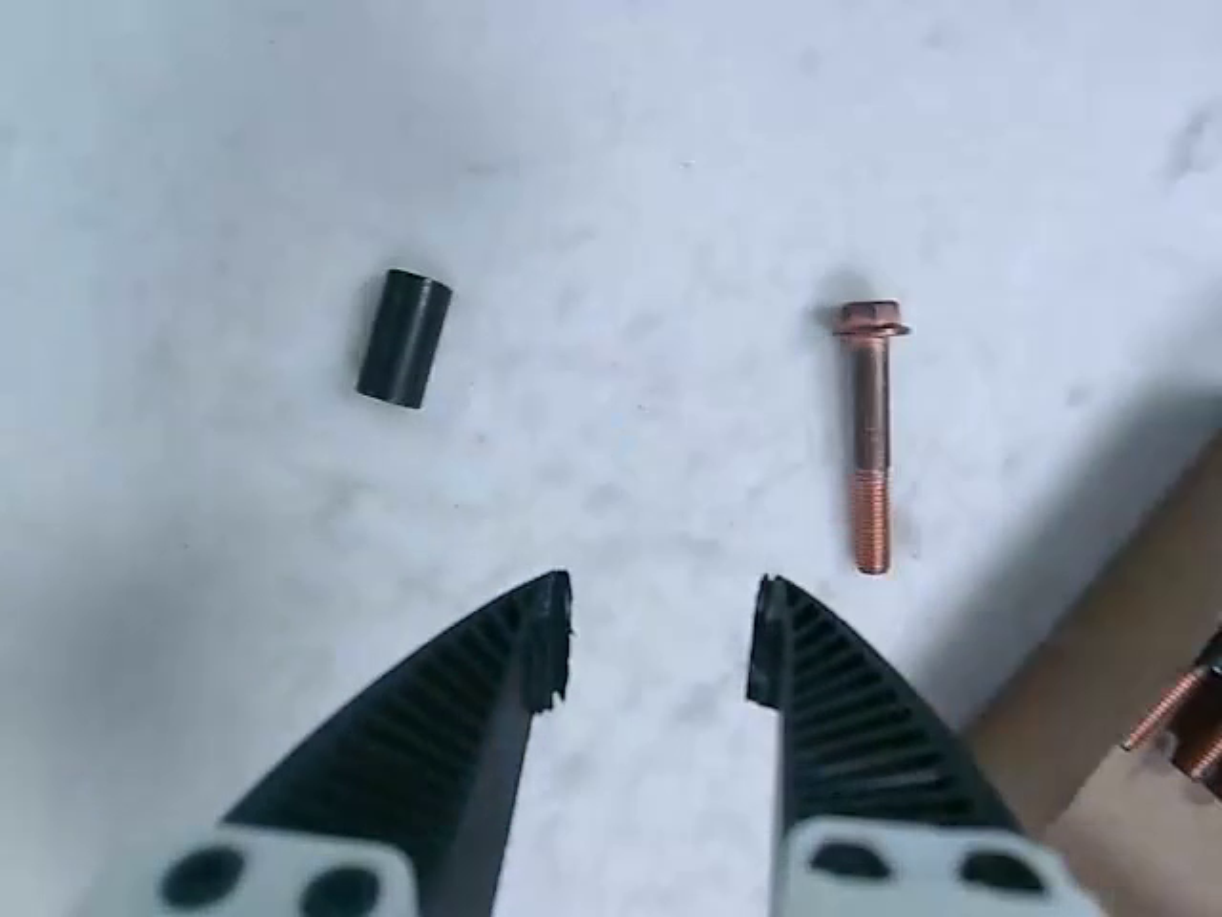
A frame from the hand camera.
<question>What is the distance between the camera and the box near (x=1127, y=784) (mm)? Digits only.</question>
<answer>238</answer>
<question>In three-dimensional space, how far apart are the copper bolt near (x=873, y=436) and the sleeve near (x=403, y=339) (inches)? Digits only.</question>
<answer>5</answer>
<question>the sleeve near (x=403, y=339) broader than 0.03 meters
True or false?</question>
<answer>False.</answer>
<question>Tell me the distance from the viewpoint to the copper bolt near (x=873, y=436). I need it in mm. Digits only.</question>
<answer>222</answer>
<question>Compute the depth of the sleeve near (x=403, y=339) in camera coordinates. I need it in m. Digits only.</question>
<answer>0.21</answer>
